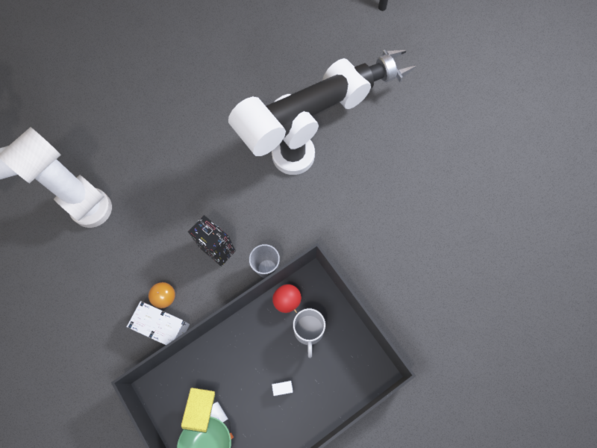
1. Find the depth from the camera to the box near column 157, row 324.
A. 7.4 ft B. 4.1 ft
B
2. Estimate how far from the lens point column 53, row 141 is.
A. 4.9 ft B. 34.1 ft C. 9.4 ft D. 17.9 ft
A
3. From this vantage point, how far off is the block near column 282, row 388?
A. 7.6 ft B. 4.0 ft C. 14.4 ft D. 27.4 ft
B
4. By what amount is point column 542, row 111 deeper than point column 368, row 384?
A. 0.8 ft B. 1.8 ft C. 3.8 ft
A
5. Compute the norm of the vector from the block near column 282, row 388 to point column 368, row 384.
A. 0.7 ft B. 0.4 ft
A
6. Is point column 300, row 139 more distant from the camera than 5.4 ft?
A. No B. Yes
A
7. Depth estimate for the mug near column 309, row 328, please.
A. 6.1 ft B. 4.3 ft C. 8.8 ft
B
